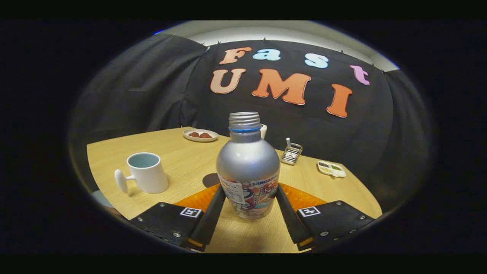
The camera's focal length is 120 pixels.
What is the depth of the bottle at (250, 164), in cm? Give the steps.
Real span ≈ 5.9 cm
Endpoints: (216, 160), (279, 169)
Apparent span = sqrt((279 - 216)^2 + (169 - 160)^2) = 64 px
Depth = focal length * real span / apparent span = 120 * 5.9 / 64 = 11.1 cm
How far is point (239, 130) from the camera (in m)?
0.102
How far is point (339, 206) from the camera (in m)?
0.068
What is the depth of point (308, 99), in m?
0.680
